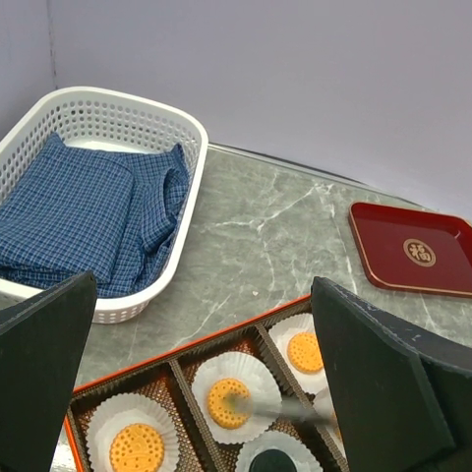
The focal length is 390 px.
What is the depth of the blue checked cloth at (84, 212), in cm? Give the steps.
Actual span ≈ 20.3 cm
Endpoints: (7, 200), (176, 227)
Apparent span = √((176 − 7)² + (227 − 200)²) = 171 px
Distance = focal length × actual span ÷ apparent span = 390 × 20.3 ÷ 171 = 46.3 cm
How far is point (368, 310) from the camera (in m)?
0.105
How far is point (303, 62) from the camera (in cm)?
57.4
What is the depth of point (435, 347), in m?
0.079
